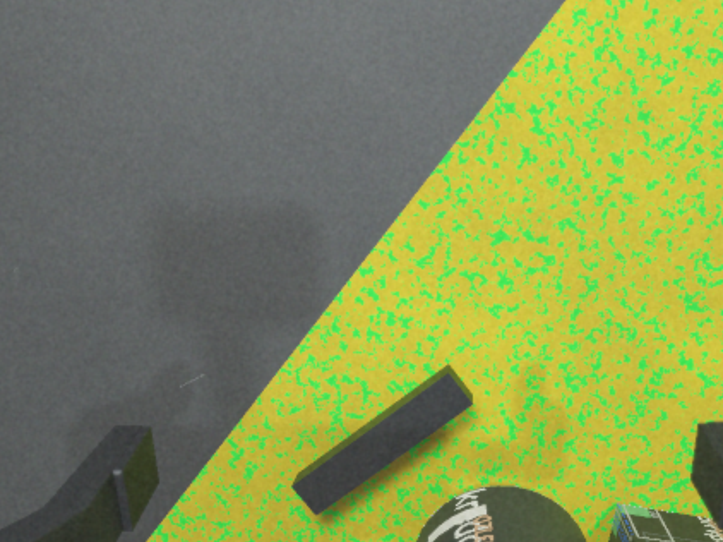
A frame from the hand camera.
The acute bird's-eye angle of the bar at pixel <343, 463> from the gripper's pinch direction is 37 degrees.
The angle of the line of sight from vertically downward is 11 degrees.
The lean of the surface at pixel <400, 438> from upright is 90 degrees.
